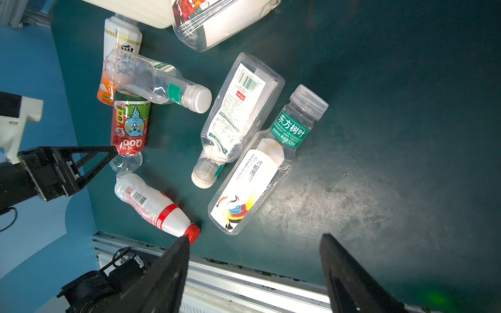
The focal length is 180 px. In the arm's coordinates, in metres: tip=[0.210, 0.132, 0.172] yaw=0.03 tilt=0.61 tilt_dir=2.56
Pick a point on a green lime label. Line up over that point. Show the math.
Green lime label: at (289, 132)
Going straight down, the gripper lands at: (310, 169)
Offset right in the picture: about -0.015 m
Offset up in the picture: about 0.049 m
Picture right, in the arm's axes = (cos(yaw), sin(yaw)) = (cos(0.03), sin(0.03)) = (1.000, 0.030)
Picture up, in the arm's axes = (-sin(yaw), cos(yaw)) = (-0.030, 1.000)
Move = offset right * picture right + offset up * picture up = -0.015 * (1.000, 0.030) + 0.049 * (-0.030, 1.000) = (-0.016, 0.049) m
Goal = tip + move = (0.210, 0.132) + (-0.016, 0.049) = (0.194, 0.181) m
Length of the move = sqrt((-0.016)^2 + 0.049^2) = 0.052 m
Lined up before the move (within 0.02 m)? 0.052 >= 0.02, so no
